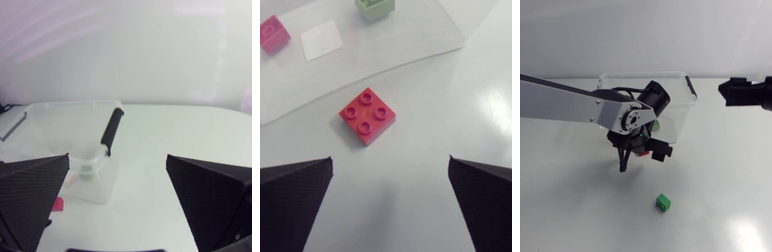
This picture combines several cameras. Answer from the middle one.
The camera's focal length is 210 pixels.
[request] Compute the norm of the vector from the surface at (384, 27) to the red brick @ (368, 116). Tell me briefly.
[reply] 10.2 centimeters
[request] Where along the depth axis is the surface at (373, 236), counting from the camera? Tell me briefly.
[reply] 15.4 centimeters or so.
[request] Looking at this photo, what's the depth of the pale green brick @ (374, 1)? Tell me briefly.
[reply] It's about 17.8 centimeters away.
